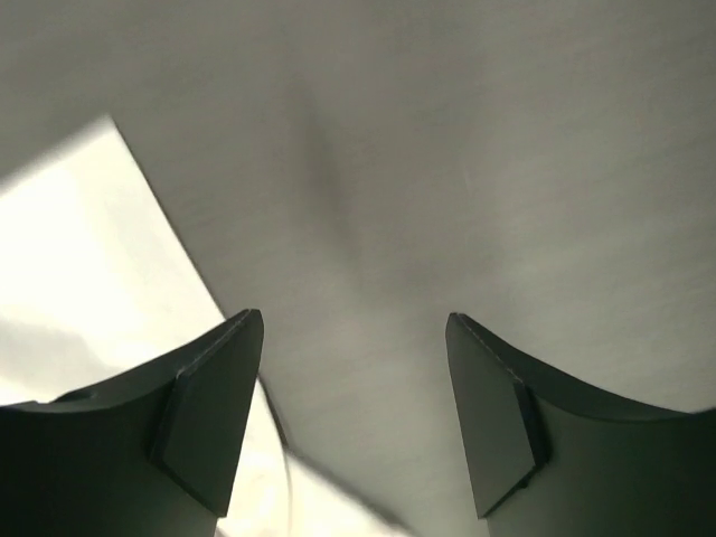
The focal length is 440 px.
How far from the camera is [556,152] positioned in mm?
272

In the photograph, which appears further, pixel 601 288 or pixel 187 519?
pixel 601 288

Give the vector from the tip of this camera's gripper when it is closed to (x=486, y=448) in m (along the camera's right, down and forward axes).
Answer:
(0.033, 0.025, -0.045)

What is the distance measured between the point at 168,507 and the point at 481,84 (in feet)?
0.872

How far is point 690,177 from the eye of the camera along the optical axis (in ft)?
0.895

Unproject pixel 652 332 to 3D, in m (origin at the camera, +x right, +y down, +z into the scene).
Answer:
(0.199, 0.044, 0.295)

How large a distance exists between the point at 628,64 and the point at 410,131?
0.445ft

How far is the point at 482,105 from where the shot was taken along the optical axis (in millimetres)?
268

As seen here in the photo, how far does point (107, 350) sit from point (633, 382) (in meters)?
0.372

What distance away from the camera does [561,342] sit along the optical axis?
29.9cm

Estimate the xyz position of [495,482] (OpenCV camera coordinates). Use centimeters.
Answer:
(3.0, 4.8, 9.6)

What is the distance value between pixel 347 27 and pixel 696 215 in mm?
250

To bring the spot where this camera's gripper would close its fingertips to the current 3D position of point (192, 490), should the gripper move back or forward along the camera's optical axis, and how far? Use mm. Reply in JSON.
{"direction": "back", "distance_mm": 59}

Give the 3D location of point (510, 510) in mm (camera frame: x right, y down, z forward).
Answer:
(30, 49, 87)

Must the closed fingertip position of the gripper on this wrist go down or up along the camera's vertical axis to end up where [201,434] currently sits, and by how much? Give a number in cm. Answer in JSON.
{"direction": "down", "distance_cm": 1.8}

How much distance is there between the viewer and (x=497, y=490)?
0.095m

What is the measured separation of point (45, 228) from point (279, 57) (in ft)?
0.642

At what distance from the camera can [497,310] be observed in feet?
0.968

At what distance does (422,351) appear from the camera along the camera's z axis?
30.3 cm

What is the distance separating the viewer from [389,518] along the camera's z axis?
1.099ft

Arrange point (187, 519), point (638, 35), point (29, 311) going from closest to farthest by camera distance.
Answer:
1. point (187, 519)
2. point (638, 35)
3. point (29, 311)

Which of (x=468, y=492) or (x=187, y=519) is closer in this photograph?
(x=187, y=519)

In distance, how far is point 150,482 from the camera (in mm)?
72

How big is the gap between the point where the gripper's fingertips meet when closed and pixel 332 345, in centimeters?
16.0

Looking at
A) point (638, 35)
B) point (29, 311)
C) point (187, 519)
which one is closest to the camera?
point (187, 519)

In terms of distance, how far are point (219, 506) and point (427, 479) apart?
25.4 cm

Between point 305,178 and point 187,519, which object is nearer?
point 187,519
